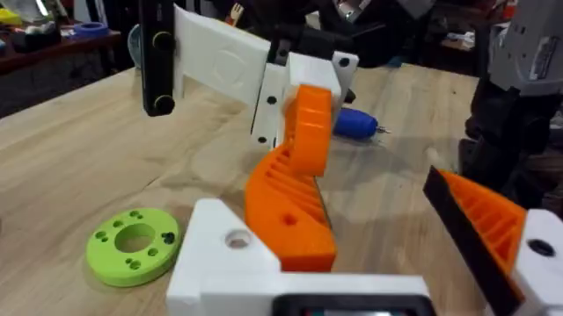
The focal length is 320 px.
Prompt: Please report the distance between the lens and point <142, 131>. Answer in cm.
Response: It's about 52.0 centimetres away.

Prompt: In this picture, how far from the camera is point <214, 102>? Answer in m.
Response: Roughly 0.624 metres.

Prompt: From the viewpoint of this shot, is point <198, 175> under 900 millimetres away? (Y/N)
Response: Y

